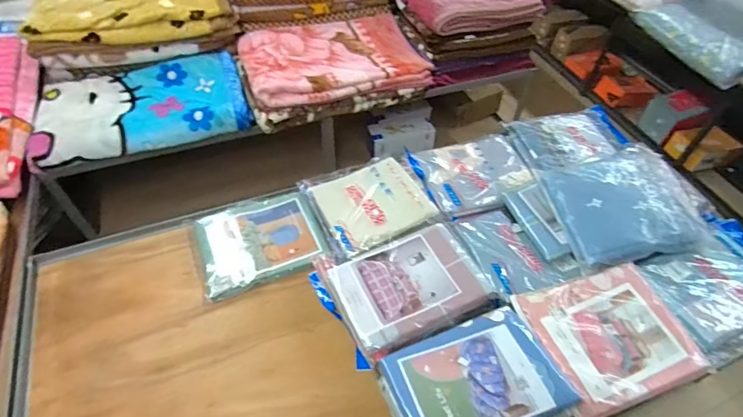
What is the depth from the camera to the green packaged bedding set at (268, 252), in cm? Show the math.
Edges: (201, 265), (316, 221)
True size parallel to the image plane ≈ 34.5 cm
Apparent size = √((316 − 201)² + (265 − 221)²) = 123 px
Focal length ≈ 430 px
Depth = focal length × true size / apparent size = 430 × 34.5 / 123 = 120.6 cm
